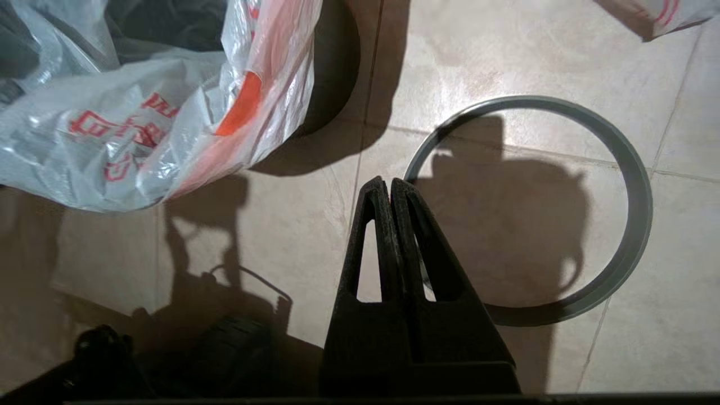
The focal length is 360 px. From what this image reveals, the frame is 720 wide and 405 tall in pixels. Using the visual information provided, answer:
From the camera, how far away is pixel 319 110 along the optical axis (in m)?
0.405

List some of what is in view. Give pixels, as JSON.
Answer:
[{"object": "bin", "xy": [332, 67]}]

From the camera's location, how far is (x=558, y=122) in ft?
1.227

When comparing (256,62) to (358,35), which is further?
(358,35)

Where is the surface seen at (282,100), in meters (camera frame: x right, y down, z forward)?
(-0.041, -0.054, 0.189)

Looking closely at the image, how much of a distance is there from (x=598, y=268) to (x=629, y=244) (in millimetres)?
38

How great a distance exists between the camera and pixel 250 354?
460 mm

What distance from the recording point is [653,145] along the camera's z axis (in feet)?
1.163

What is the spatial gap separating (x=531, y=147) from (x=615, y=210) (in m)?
0.106

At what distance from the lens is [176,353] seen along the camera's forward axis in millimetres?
605

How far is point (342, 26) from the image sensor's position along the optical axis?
0.389 meters

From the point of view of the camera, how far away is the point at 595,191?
14.84 inches

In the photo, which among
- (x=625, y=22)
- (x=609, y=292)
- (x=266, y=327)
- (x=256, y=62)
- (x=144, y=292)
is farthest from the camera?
(x=144, y=292)

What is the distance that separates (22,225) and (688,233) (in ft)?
3.198

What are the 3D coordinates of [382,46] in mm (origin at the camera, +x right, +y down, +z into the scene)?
(25, -178, 409)

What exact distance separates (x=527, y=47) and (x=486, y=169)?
13.0 cm

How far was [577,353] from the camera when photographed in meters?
0.417

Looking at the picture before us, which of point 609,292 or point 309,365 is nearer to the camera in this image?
point 609,292
